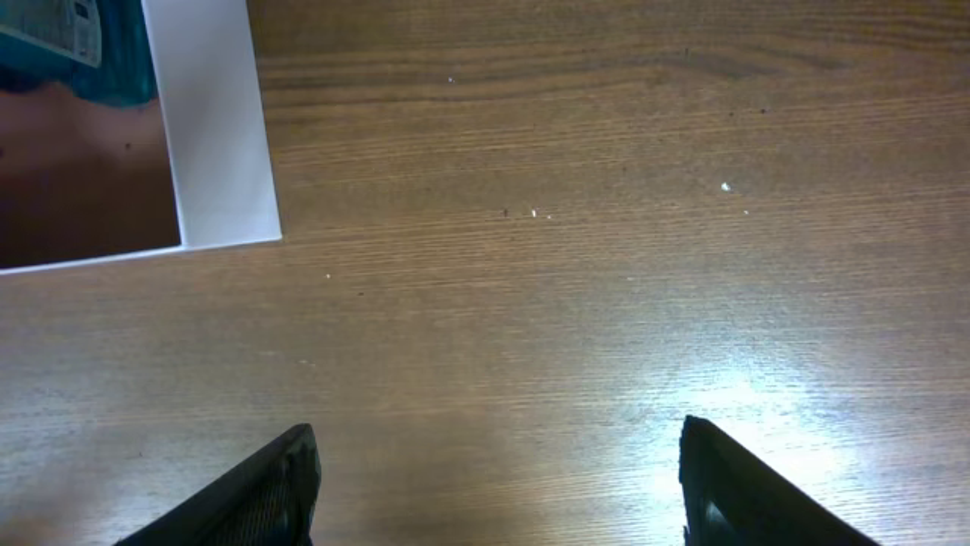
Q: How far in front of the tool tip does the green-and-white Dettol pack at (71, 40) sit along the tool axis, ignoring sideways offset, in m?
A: Roughly 0.173 m.
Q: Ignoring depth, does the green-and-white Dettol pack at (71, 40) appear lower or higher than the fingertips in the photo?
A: Higher.
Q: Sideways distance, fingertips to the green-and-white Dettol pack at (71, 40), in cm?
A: 18.7 cm left.
